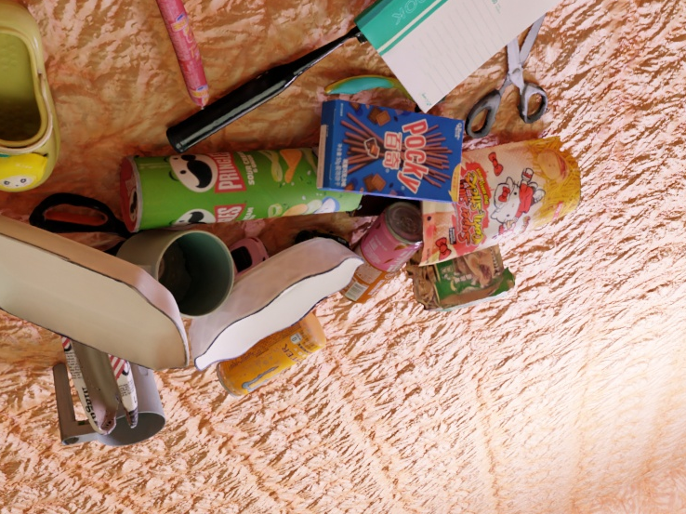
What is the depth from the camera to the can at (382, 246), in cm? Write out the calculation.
Edges: (419, 208), (344, 297)
Physical span across the view: about 13.5 cm
Apparent span = sqrt((419 - 344)^2 + (297 - 208)^2) = 116 px
Focal length: about 850 px
Distance from the camera = focal length * physical span / apparent span = 850 * 13.5 / 116 = 98.9 cm
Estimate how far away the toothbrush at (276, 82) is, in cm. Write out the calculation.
Edges: (170, 144), (359, 30)
Physical span across the view: about 19.8 cm
Apparent span = sqrt((359 - 170)^2 + (144 - 30)^2) = 221 px
Distance from the camera = focal length * physical span / apparent span = 850 * 19.8 / 221 = 76.2 cm
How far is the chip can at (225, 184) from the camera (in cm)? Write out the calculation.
Edges: (121, 214), (360, 194)
Physical span across the view: about 23.2 cm
Apparent span = sqrt((360 - 121)^2 + (214 - 194)^2) = 240 px
Distance from the camera = focal length * physical span / apparent span = 850 * 23.2 / 240 = 82.2 cm
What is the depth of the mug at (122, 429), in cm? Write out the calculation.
Edges: (56, 405), (162, 406)
Physical span across the view: about 12.8 cm
Apparent span = sqrt((162 - 56)^2 + (406 - 405)^2) = 106 px
Distance from the camera = focal length * physical span / apparent span = 850 * 12.8 / 106 = 102.6 cm
